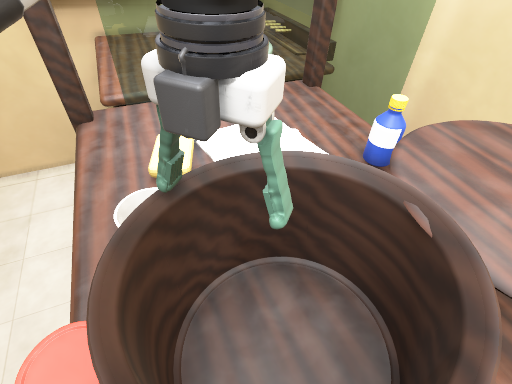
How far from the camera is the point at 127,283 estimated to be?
0.770ft

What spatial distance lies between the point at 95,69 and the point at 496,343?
1.890m

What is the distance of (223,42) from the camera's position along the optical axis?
0.156 m

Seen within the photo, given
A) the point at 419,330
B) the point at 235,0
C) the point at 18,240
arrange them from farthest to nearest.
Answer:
the point at 18,240
the point at 419,330
the point at 235,0

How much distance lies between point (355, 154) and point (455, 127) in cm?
28.5

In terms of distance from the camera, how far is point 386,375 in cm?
29.9

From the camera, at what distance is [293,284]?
390 millimetres

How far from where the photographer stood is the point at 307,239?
15.38 inches

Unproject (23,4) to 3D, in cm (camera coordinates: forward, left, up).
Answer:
(11.6, 9.2, 7.5)

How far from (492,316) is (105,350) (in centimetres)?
22.9

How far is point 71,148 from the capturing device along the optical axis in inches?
70.72

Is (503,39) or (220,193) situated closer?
(220,193)

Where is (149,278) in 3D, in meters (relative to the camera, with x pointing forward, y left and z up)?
(0.275, 0.101, -0.082)

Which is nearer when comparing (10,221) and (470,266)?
(470,266)

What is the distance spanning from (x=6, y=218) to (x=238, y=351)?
1742 millimetres

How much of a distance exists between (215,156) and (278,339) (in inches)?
15.15

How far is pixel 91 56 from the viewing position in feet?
5.027

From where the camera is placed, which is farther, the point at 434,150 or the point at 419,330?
the point at 434,150

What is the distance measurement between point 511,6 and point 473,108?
37.6cm

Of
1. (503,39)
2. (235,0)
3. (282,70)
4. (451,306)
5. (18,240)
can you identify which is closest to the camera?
(235,0)

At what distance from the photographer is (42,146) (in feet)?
5.649

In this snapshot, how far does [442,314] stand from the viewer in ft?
0.721

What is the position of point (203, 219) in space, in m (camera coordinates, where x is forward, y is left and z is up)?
(0.337, 0.061, -0.032)
